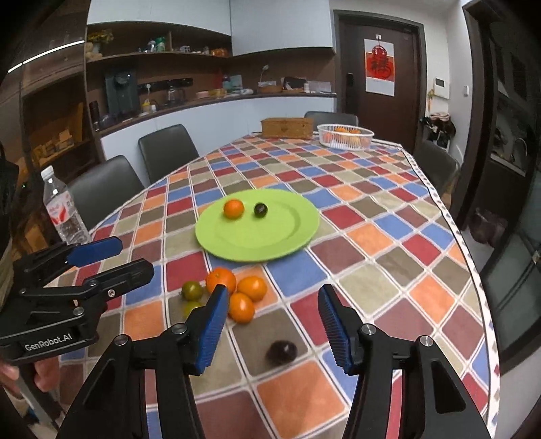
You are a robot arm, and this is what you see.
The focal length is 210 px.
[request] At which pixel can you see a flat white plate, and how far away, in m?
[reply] flat white plate not found
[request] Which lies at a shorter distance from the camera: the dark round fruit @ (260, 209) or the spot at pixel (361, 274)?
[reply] the spot at pixel (361, 274)
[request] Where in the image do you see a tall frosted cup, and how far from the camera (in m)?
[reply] no tall frosted cup in this image
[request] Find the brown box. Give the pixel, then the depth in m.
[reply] (287, 127), 0.938 meters
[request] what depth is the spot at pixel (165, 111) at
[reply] roughly 1.034 meters
